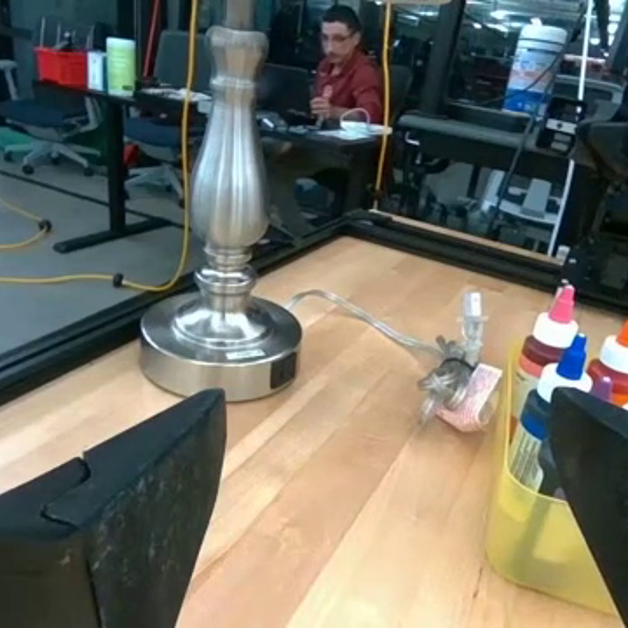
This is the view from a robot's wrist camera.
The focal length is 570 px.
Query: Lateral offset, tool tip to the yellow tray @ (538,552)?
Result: 9 centimeters to the right
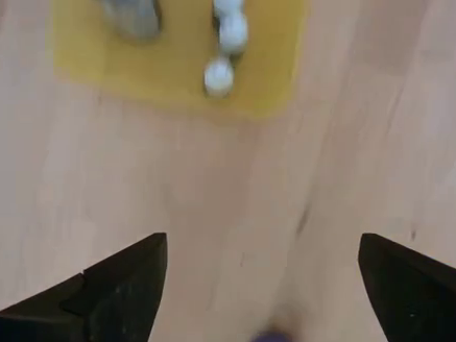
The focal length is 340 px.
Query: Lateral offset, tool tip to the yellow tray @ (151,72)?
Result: 6 centimeters to the left
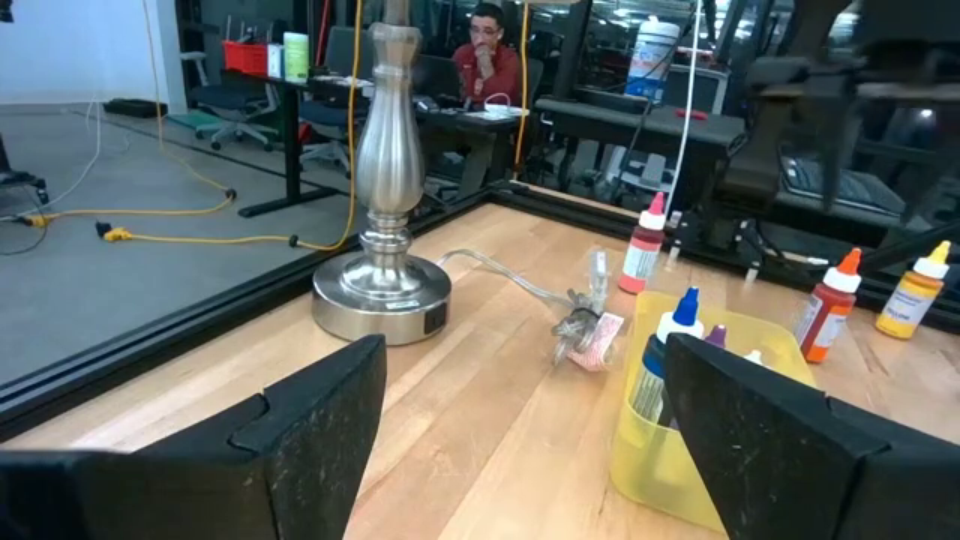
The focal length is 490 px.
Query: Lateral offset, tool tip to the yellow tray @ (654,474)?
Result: 9 centimeters to the right
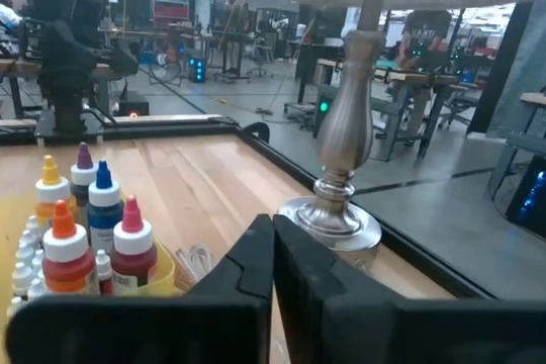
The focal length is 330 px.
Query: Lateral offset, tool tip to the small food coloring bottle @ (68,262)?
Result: 13 centimeters to the left
